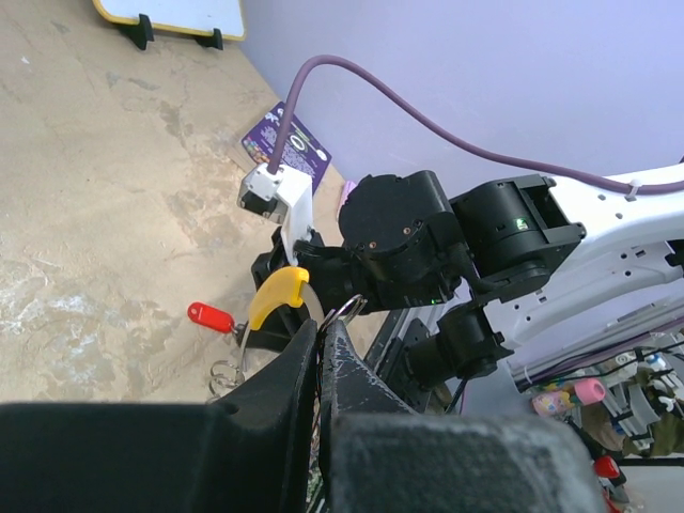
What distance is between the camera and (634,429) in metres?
1.229

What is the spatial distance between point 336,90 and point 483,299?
0.596 meters

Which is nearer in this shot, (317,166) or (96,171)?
(96,171)

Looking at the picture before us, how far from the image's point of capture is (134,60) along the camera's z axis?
519mm

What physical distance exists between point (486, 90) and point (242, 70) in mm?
414

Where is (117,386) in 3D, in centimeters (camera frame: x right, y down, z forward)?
(-17.3, 9.5, 30.9)

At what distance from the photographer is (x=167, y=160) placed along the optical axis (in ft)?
1.537

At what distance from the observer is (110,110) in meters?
0.447

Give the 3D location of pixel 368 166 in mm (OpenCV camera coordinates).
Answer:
(40, -181, 803)

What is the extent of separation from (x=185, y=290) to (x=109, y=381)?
0.111 m

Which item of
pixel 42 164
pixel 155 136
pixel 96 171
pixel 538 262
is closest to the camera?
pixel 538 262

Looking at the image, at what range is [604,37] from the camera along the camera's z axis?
595 millimetres

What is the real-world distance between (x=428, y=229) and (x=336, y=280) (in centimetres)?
9.9

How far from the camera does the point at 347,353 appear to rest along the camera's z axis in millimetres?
106

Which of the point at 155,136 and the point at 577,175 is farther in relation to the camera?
the point at 155,136

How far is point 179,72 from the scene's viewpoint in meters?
0.574

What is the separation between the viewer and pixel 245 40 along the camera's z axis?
788mm

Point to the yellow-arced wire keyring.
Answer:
(276, 297)
